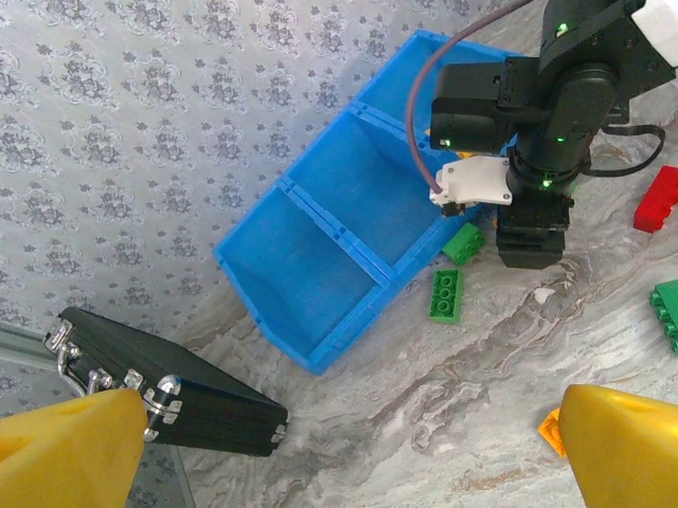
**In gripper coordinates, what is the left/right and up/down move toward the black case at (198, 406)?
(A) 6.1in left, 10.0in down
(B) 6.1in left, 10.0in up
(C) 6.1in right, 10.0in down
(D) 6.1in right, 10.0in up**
A

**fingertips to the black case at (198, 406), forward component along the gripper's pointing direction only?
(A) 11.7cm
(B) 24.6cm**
B

